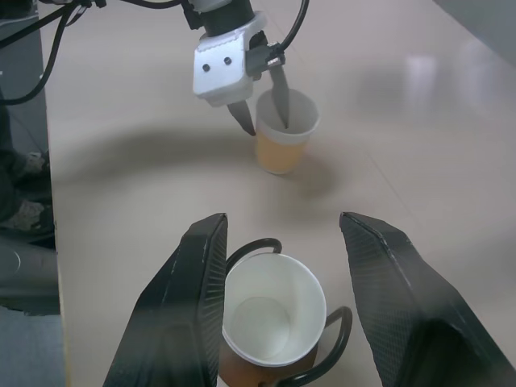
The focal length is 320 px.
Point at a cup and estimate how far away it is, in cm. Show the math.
Pixel: (280, 144)
Edges: (256, 131), (313, 131)
Size in the image = 313 - 256 = 57 px
Actual size ~ 6.2 cm
Distance = focal length * actual size / size in the image = 320 * 6.2 / 57 = 34.8 cm
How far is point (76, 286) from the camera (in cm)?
31.4
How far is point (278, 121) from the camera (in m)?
0.363
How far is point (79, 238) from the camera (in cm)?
34.1
